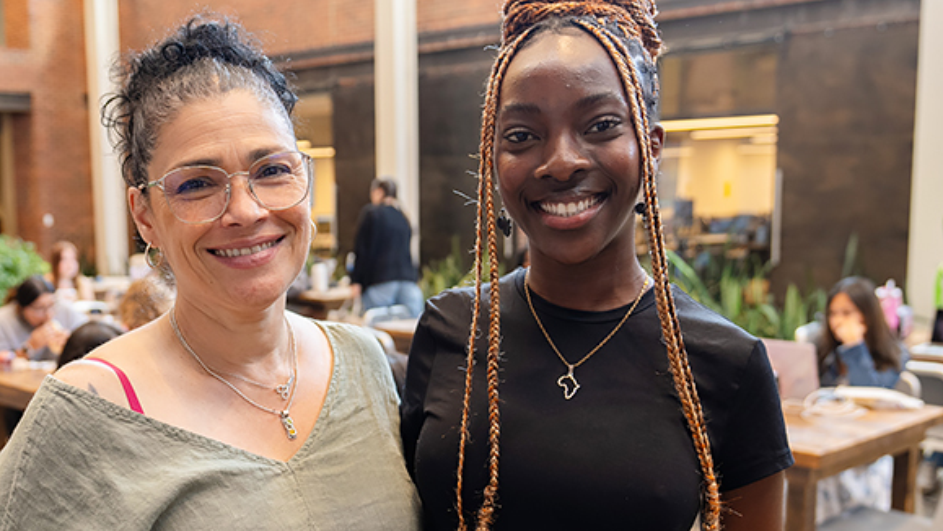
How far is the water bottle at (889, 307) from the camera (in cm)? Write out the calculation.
Endpoints: (885, 282), (905, 336)
Real span ≈ 30.5 cm
Apparent span = sqrt((905 - 885)^2 + (336 - 282)^2) = 58 px
Focal length ≈ 940 px
Distance from the camera = focal length * real span / apparent span = 940 * 30.5 / 58 = 494.3 cm
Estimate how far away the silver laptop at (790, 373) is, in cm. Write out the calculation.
Endpoints: (790, 340), (790, 399)
Real span ≈ 21.1 cm
Apparent span = 399 - 340 = 59 px
Distance from the camera = focal length * real span / apparent span = 940 * 21.1 / 59 = 336.2 cm
